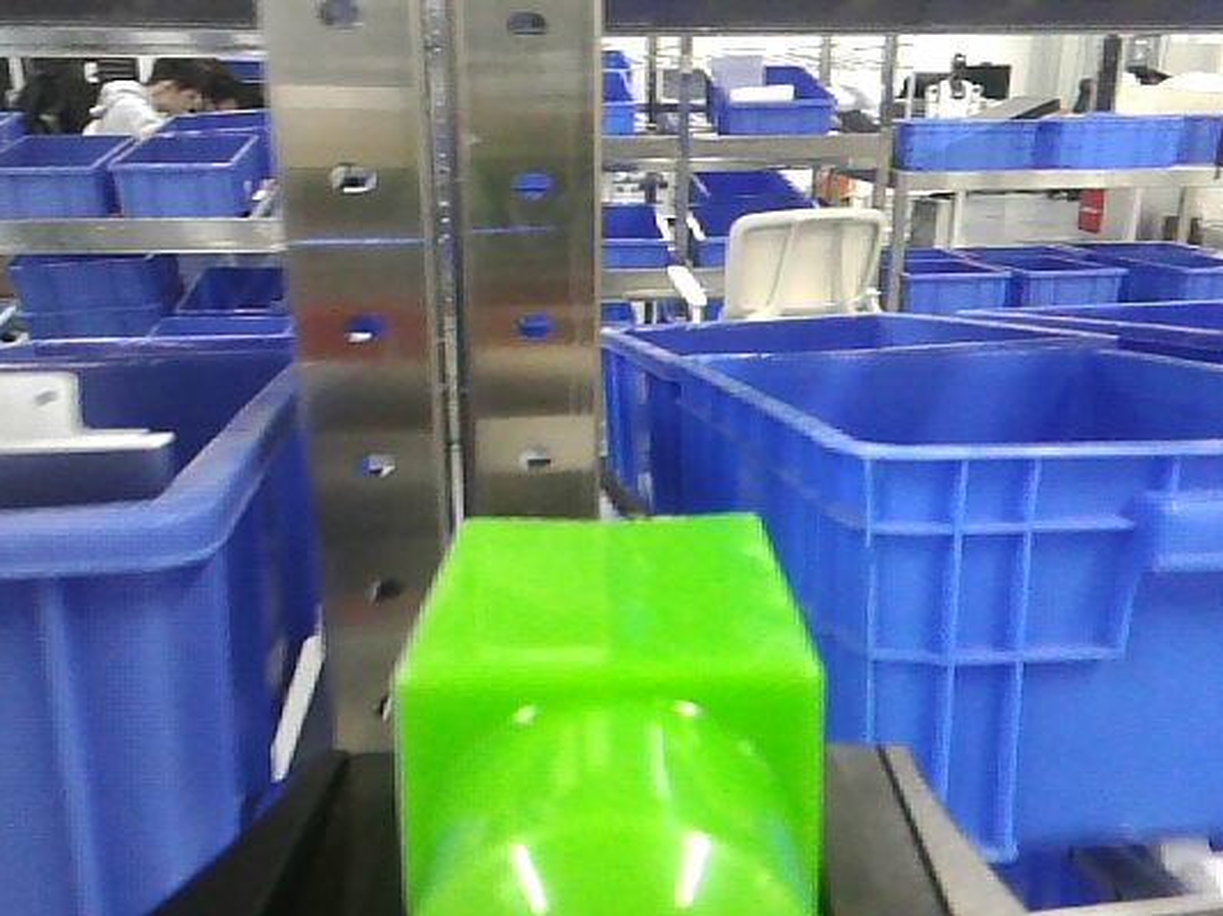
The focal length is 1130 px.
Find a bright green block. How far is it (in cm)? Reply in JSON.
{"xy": [611, 682], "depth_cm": 8.3}
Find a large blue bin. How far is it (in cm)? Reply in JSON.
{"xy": [1070, 561], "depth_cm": 39.9}
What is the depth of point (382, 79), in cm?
34.6
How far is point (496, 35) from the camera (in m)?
0.349
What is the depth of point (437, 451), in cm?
38.3
